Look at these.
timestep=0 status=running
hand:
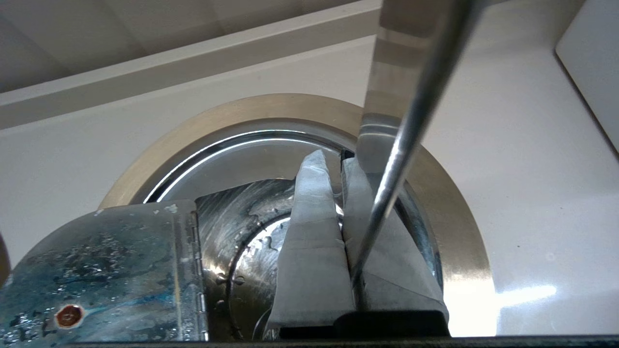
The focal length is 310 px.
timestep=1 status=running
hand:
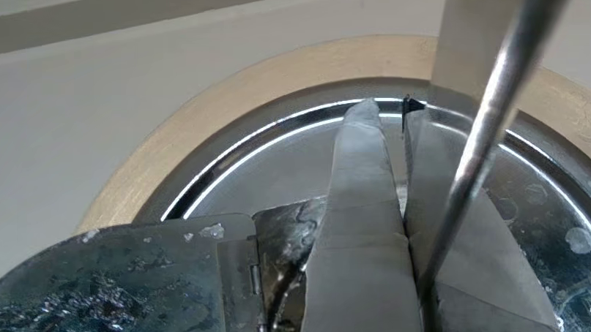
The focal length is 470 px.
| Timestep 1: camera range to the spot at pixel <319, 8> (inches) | 10.1 |
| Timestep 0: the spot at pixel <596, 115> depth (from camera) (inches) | 9.1 |
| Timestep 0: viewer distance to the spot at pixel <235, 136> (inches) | 10.1 |
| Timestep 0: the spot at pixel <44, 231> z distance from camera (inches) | 10.3 |
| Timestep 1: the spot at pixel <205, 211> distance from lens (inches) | 8.6 |
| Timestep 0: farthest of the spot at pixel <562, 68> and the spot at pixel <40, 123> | spot at pixel <40, 123> |
